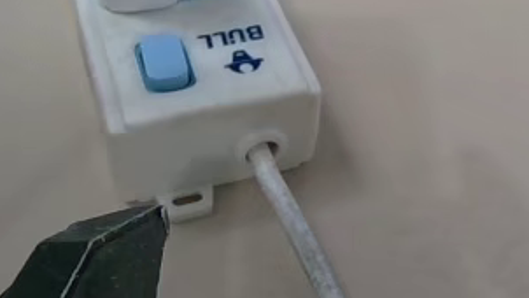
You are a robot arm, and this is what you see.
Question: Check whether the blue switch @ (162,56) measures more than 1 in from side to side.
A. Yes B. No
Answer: B

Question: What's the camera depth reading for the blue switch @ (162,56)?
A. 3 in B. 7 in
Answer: B

